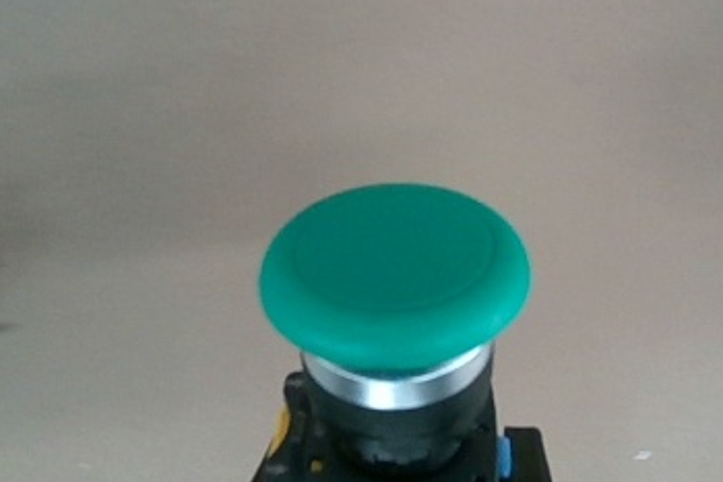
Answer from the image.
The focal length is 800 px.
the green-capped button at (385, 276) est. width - 3.6 centimeters
